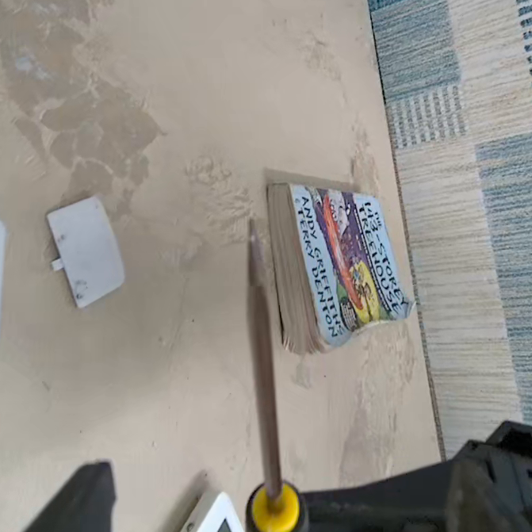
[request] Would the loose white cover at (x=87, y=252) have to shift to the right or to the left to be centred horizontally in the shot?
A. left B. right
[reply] B
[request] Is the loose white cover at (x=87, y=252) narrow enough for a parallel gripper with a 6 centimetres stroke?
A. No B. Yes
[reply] B
